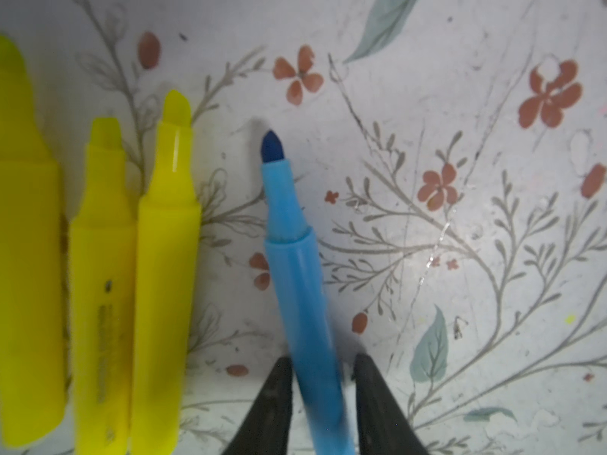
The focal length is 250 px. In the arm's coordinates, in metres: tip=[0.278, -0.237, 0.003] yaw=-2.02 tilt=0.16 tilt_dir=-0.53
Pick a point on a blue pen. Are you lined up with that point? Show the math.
Blue pen: pixel (291, 243)
Spot straight below the gripper: (331, 369)
Offset right in the image ~ -0.011 m
Offset up in the image ~ 0.051 m
Image right, in the arm's axes = (cos(yaw), sin(yaw)) = (cos(-2.02), sin(-2.02)) = (-0.434, -0.901)
Image up, in the arm's axes = (-sin(yaw), cos(yaw)) = (0.901, -0.434)
Move = offset right * image right + offset up * image up = -0.011 * (-0.434, -0.901) + 0.051 * (0.901, -0.434) = (0.051, -0.012) m
New position = tip + move = (0.278, -0.237) + (0.051, -0.012) = (0.329, -0.249) m
Distance to move = sqrt(0.051**2 + (-0.012)**2) = 0.052 m
Lined up (within 0.02 m)? 0.052 >= 0.02, so no
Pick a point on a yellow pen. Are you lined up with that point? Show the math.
Yellow pen: pixel (169, 211)
Spot straight below the gripper: (331, 369)
Offset right in the image ~ -0.045 m
Offset up in the image ~ 0.059 m
Image right, in the arm's axes = (cos(yaw), sin(yaw)) = (cos(-2.02), sin(-2.02)) = (-0.434, -0.901)
Image up, in the arm's axes = (-sin(yaw), cos(yaw)) = (0.901, -0.434)
Move = offset right * image right + offset up * image up = -0.045 * (-0.434, -0.901) + 0.059 * (0.901, -0.434) = (0.073, 0.015) m
New position = tip + move = (0.278, -0.237) + (0.073, 0.015) = (0.351, -0.222) m
Distance to move = sqrt(0.073**2 + 0.015**2) = 0.075 m
Lined up (within 0.02 m)? 0.075 >= 0.02, so no
